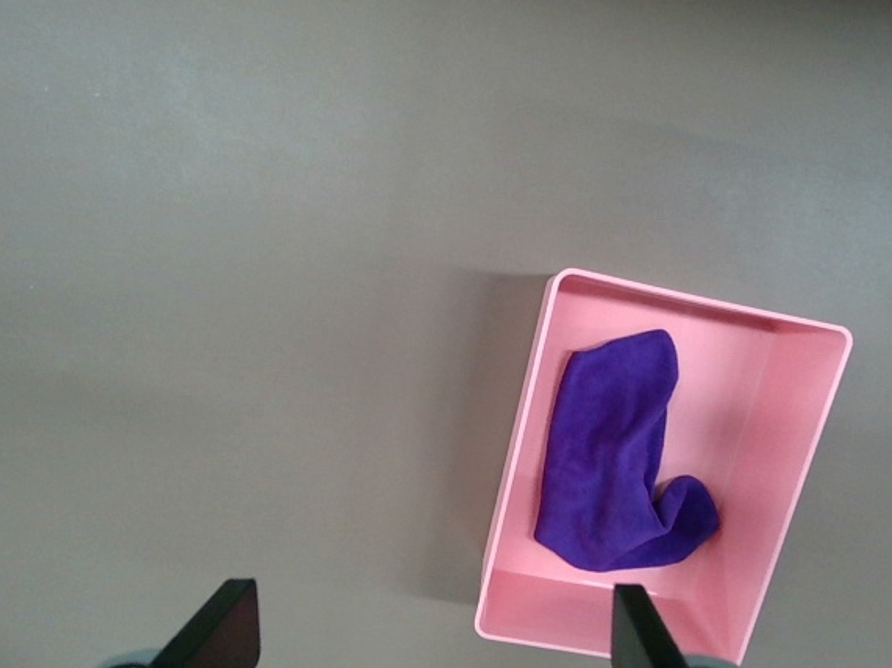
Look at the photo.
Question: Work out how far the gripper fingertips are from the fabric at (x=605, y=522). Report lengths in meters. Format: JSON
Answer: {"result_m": 0.433}

